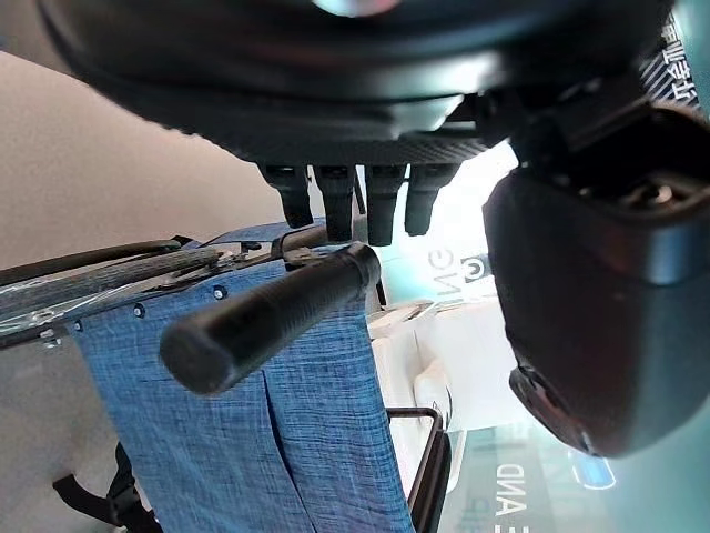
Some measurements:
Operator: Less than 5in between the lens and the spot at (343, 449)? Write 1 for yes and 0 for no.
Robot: 0
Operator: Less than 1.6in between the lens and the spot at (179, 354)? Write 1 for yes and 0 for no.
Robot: 0
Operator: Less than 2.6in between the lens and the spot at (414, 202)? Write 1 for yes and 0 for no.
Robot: 0
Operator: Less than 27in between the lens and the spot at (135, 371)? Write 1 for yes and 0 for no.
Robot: 1
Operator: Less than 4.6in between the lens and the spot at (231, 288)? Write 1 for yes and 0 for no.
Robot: 0
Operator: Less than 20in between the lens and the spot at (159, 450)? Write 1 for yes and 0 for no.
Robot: 1
